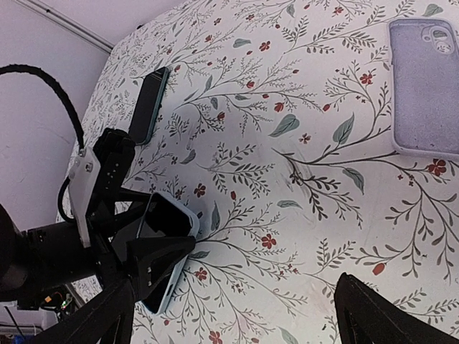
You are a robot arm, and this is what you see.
Does the lavender case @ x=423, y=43 lie on the left-hand or right-hand side of the gripper?
Answer:
right
How deep is the lavender case relative to the fingertips, in the gripper's pointing direction? Round it.
Answer:
around 14 cm
Which one, up or down in the camera frame, makes the tool point straight at the lavender case?
Answer:
up
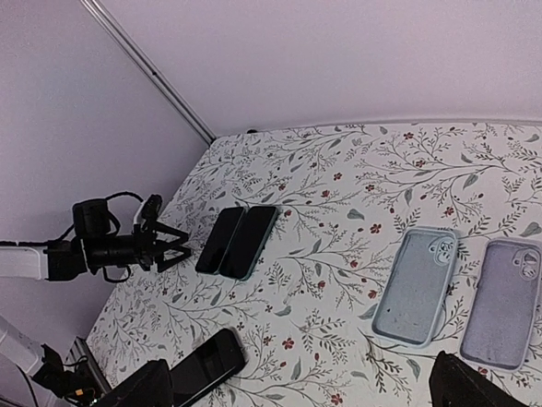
Does the phone case @ x=408, y=311 lie on the left-hand or right-hand side of the gripper?
Answer:
right
How deep is the phone case @ x=408, y=311 relative to the fingertips, in the gripper's pointing direction? Round it.
Answer:
around 20 cm
